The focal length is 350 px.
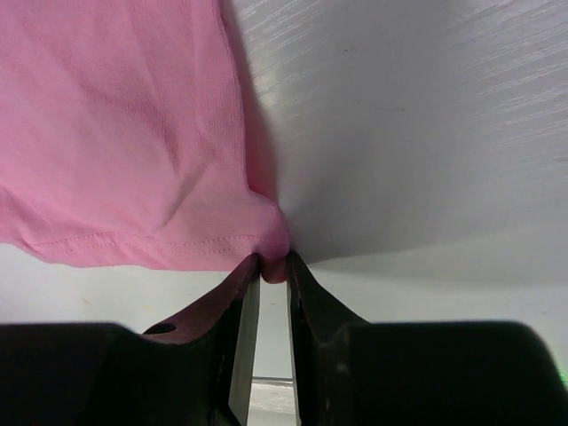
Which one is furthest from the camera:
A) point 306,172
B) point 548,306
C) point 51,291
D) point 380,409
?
point 51,291

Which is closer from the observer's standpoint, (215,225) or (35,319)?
(215,225)

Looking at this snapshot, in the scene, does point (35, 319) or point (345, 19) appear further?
point (35, 319)

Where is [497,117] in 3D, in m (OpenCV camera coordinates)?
(0.052, -0.024, 0.086)

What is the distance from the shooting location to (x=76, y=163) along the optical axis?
0.439 ft

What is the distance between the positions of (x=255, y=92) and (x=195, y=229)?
0.242ft

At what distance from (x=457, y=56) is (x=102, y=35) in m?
0.089

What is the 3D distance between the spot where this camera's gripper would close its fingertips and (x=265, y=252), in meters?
0.005

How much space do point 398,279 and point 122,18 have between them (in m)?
0.130

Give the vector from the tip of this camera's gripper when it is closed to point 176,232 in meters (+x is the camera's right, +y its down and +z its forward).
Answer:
(-0.043, -0.012, 0.004)

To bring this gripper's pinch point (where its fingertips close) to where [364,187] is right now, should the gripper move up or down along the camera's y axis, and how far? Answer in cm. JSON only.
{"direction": "up", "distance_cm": 2.8}

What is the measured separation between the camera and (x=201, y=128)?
10.7 centimetres

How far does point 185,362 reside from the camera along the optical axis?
0.147 ft

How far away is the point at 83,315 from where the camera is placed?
266mm

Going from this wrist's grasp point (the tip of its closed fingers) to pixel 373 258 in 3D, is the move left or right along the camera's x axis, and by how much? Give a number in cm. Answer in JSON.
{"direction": "right", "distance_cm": 4.0}

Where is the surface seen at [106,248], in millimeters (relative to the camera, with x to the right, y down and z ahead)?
(-87, 16, 169)

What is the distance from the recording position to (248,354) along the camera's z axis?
4.03 inches

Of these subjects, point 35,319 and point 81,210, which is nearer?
point 81,210

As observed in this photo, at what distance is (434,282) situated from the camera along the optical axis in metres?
0.142

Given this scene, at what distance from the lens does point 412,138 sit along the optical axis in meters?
0.095

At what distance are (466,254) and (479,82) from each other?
0.067m

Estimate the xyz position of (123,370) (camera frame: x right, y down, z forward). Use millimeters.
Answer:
(-16, 15, 34)

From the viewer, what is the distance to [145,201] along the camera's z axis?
139 millimetres

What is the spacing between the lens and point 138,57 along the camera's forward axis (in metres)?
0.095

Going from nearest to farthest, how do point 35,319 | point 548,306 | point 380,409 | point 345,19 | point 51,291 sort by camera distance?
1. point 380,409
2. point 345,19
3. point 548,306
4. point 51,291
5. point 35,319

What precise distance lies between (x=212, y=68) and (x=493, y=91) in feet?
0.228

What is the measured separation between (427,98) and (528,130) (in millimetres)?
27
